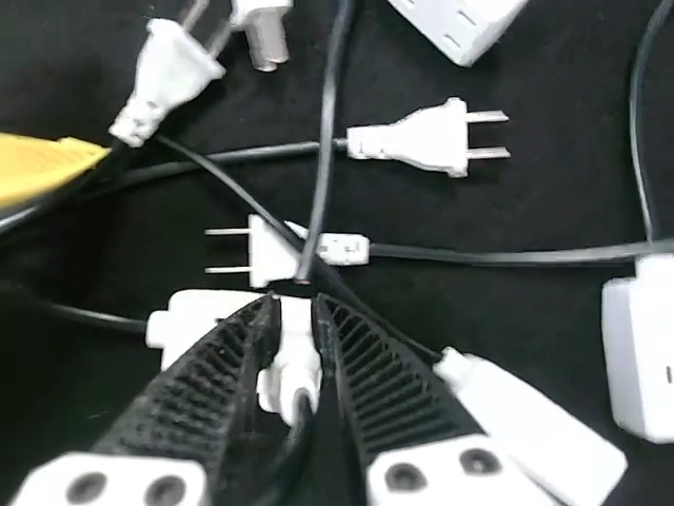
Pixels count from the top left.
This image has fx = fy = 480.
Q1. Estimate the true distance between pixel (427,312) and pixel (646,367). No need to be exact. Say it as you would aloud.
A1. Sixty-eight millimetres.

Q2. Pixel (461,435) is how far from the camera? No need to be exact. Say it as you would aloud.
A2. Eighty-four millimetres.

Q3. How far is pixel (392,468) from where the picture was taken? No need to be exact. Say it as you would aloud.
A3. Seventy-six millimetres.

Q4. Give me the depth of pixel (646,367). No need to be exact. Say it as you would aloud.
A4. One hundred forty-eight millimetres.

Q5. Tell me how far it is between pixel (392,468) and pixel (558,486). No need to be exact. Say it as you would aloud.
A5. Eighty-six millimetres.

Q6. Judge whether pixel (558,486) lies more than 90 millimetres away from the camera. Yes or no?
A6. Yes.

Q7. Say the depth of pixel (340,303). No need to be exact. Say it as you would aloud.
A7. One hundred thirty millimetres.

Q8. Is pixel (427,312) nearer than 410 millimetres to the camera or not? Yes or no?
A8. Yes.

